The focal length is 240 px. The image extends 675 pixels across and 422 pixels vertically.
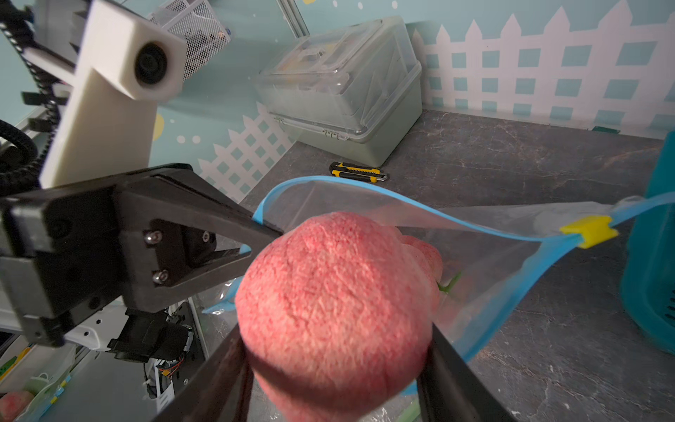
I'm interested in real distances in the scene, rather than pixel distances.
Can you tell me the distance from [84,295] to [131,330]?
39.9 cm

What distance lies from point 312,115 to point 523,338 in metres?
0.505

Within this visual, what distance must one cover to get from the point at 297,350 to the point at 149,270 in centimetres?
10.6

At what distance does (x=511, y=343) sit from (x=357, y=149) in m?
0.391

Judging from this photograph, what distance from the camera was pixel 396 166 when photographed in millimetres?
527

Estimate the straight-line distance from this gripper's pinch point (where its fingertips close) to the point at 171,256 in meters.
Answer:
0.101

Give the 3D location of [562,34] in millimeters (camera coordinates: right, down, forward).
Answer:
(352, -241, 360)

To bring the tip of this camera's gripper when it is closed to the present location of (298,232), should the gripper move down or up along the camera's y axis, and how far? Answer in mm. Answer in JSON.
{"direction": "up", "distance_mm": 41}

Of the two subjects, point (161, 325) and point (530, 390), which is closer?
point (530, 390)

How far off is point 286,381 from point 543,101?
0.593 metres

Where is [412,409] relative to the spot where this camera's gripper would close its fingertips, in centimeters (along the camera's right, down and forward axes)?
(9.8, 18.6, 19.6)

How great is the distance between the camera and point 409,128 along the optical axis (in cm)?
55.6

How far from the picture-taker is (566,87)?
0.400 meters

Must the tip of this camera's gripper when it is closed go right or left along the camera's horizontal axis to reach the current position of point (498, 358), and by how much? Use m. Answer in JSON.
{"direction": "right", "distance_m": 0.199}

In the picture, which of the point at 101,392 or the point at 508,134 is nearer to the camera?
the point at 508,134

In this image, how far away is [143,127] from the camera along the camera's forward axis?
136 millimetres

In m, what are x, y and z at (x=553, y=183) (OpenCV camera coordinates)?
(0.338, -0.029, 0.361)

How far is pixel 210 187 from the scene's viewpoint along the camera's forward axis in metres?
0.142

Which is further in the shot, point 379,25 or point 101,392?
point 101,392

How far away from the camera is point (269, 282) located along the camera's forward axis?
0.256ft

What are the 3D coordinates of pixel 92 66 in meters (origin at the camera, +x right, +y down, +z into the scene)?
(-0.104, -0.055, 0.102)

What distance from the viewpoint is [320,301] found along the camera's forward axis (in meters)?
0.072

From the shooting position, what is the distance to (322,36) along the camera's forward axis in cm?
58.0

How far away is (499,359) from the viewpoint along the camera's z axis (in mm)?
283

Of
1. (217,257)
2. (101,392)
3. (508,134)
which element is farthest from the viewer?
(101,392)

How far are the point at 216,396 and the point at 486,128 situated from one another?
56.5 centimetres

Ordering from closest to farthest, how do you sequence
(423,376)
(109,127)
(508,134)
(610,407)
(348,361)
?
1. (348,361)
2. (423,376)
3. (109,127)
4. (610,407)
5. (508,134)
